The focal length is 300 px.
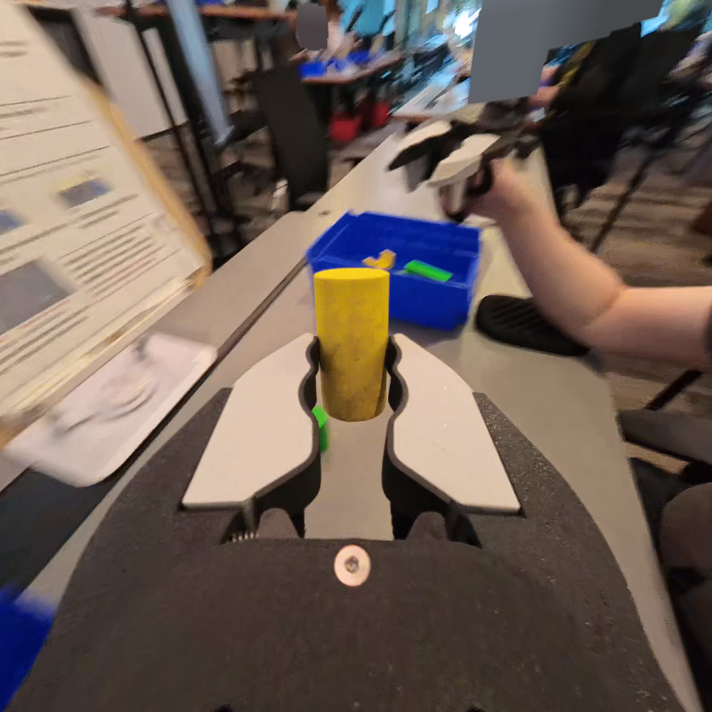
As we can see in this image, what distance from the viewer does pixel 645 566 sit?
0.974 ft

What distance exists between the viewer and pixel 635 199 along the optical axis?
9.002 feet

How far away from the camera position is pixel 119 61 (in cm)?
370.0

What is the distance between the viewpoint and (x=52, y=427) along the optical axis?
1.292 ft

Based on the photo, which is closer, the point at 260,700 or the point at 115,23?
the point at 260,700

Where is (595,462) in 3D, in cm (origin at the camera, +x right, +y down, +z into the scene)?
(29.6, 13.2, 37.0)

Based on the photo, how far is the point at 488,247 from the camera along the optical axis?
0.748m

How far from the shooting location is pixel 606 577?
0.052 metres

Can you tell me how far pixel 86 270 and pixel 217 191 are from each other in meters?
2.562

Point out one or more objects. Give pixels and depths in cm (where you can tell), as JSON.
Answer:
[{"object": "small green cylinder block", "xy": [322, 431]}, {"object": "yellow wooden cylinder block", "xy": [351, 346], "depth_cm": 11.7}, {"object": "orange arch block", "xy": [381, 259], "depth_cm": 65.0}, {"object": "green rectangular block", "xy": [427, 270]}, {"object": "grey table", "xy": [501, 404]}, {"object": "bin", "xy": [396, 293], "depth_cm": 50.4}]

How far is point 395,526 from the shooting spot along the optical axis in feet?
1.051

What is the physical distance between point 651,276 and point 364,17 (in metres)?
5.528

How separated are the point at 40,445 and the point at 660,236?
345.2cm

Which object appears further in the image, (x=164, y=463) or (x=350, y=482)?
(x=350, y=482)

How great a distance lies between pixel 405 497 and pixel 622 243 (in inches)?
118.13

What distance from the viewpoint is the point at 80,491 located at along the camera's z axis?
1.126 feet

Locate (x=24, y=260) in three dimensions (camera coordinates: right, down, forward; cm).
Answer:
(-29.1, -8.4, 26.2)
